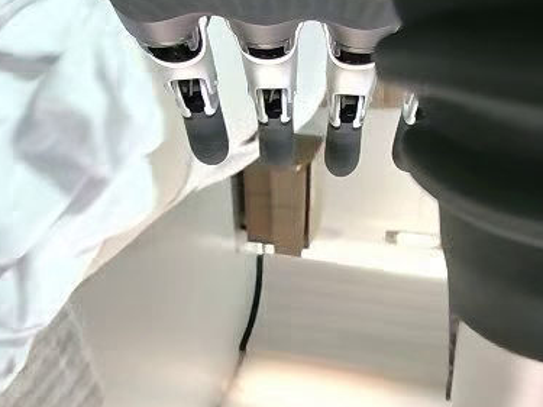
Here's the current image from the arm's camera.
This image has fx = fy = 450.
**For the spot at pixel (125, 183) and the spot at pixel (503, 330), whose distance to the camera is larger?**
the spot at pixel (125, 183)

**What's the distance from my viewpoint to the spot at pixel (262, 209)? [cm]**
around 198.9 cm

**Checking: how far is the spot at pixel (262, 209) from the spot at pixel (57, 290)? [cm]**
around 166.5 cm

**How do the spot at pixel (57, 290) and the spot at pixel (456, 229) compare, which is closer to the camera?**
the spot at pixel (456, 229)

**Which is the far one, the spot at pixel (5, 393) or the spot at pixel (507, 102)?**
the spot at pixel (5, 393)

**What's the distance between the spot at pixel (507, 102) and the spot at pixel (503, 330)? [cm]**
around 5.1 cm

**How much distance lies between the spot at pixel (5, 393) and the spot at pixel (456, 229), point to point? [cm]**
around 103.3 cm

